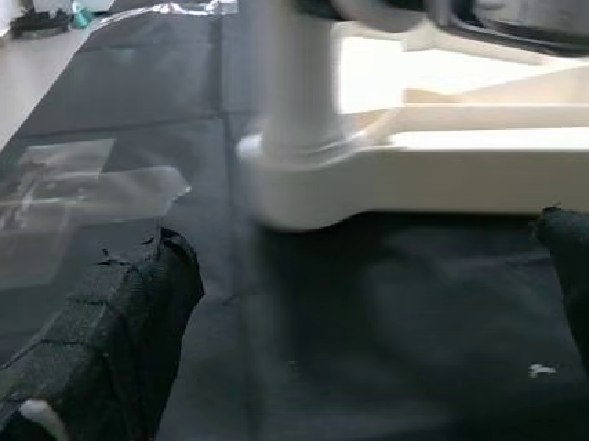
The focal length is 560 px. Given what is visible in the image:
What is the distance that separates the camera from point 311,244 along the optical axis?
0.913 feet

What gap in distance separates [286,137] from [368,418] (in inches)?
5.10

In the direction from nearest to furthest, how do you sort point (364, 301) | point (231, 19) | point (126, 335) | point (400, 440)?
point (126, 335), point (400, 440), point (364, 301), point (231, 19)

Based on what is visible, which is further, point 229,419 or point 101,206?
point 101,206

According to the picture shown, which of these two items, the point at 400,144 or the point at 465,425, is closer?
the point at 465,425

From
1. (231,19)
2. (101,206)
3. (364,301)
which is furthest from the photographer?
(231,19)

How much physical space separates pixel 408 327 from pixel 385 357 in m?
0.018

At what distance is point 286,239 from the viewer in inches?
11.17

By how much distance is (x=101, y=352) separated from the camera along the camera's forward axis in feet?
0.229

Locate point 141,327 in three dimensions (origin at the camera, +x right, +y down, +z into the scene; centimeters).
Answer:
(-2.1, 1.5, 7.9)

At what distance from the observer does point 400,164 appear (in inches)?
10.66

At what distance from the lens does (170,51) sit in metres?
0.565

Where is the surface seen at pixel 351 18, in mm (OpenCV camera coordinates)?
(20, -70, 188)

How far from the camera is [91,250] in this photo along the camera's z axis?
29.1cm

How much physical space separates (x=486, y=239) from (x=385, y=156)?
0.207 feet

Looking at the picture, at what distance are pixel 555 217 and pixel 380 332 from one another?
131 mm

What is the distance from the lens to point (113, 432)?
0.074 m

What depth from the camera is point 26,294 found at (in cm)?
26.4

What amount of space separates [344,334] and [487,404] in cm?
6.0

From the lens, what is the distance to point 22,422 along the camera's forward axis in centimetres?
6.1

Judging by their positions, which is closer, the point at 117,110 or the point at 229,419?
the point at 229,419

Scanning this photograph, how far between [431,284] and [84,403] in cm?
19.5

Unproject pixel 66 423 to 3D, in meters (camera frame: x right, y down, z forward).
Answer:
(-0.025, 0.022, 0.064)
